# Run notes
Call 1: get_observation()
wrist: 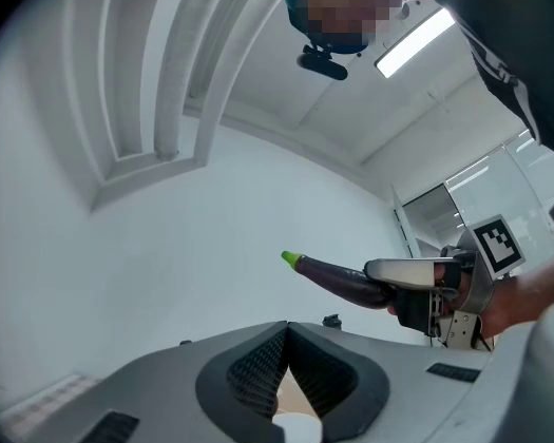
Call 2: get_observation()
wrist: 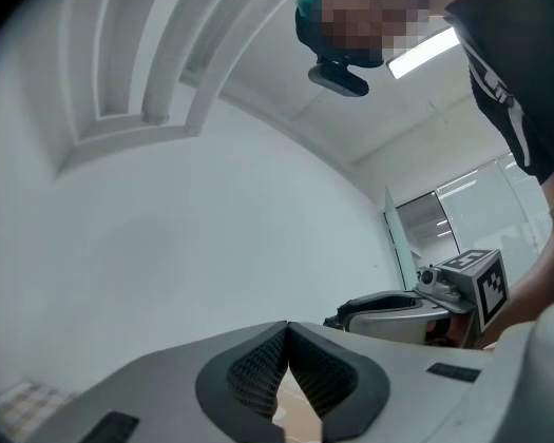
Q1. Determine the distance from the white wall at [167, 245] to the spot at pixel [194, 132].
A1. ~626mm.

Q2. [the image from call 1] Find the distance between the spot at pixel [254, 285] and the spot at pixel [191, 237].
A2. ~390mm.

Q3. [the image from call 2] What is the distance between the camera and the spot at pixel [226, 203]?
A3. ~753mm.

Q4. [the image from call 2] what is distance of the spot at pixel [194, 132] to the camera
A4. ~782mm.

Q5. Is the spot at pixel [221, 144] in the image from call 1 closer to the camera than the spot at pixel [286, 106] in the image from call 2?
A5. Yes.

